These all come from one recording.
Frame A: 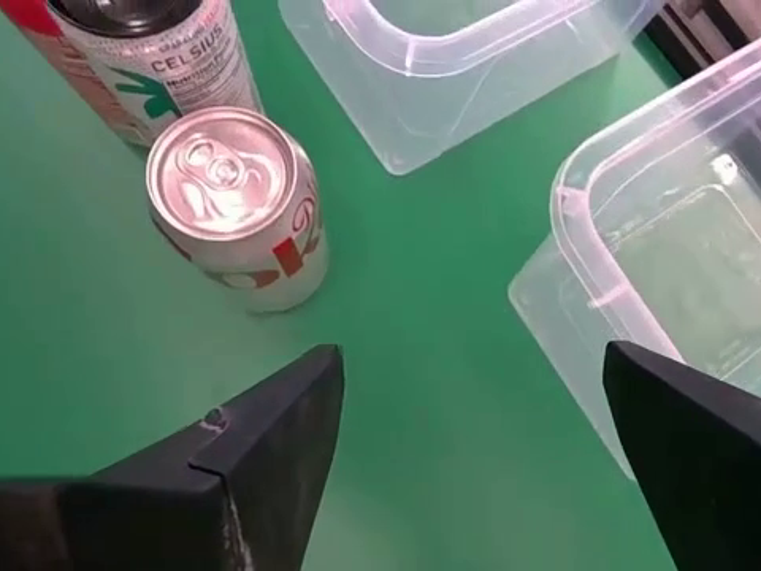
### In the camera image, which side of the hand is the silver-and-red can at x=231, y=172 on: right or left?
Left

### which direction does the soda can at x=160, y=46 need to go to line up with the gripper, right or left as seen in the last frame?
Right

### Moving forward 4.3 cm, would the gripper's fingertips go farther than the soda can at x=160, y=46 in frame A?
No

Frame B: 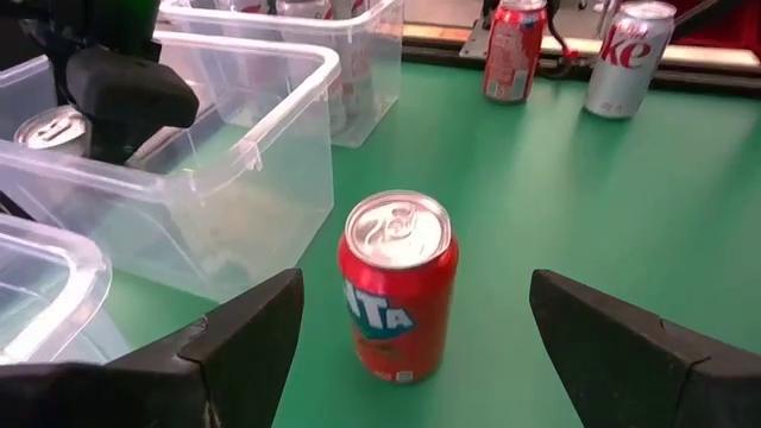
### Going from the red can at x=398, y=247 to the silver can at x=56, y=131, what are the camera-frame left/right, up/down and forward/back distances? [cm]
25.2 cm to the left, 7.9 cm up, 10.2 cm forward

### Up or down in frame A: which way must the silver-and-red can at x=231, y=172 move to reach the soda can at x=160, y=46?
Up

